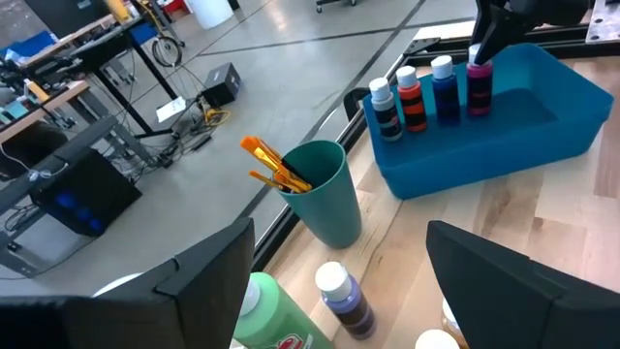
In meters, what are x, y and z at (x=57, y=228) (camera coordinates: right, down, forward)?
(-2.118, 0.422, 2.576)

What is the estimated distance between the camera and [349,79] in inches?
99.88

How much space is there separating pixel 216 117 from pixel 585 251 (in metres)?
2.990

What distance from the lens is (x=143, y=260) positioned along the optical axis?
6.176ft

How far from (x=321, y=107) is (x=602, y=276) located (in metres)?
2.211

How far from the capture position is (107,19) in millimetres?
2477

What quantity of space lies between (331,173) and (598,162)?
300 mm

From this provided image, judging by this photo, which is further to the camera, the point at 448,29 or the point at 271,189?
the point at 271,189

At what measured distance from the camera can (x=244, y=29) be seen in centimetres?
483.2

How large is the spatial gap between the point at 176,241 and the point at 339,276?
6.127ft

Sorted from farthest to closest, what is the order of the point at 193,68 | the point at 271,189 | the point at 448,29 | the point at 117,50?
the point at 193,68 > the point at 117,50 > the point at 271,189 > the point at 448,29

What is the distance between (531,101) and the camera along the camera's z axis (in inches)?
17.88

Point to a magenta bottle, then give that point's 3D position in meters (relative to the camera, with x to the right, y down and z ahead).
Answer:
[479,82], at (0.233, -0.132, 0.436)

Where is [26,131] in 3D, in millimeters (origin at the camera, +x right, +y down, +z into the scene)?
(-2087, -336, 2265)

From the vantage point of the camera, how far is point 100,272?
1.954 meters

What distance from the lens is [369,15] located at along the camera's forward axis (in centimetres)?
336.1

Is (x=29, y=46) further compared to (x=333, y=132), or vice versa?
(x=29, y=46)

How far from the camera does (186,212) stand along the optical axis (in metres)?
2.073
